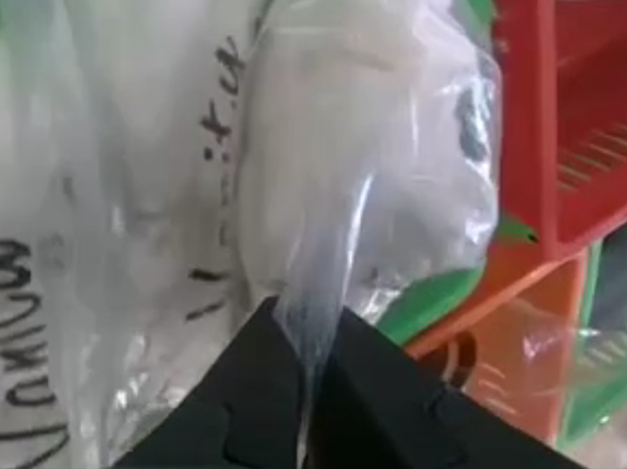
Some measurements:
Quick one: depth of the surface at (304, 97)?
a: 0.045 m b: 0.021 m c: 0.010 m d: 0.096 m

d: 0.096 m

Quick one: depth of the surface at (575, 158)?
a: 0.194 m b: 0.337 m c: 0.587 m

a: 0.194 m

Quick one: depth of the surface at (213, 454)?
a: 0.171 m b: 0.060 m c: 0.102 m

b: 0.060 m

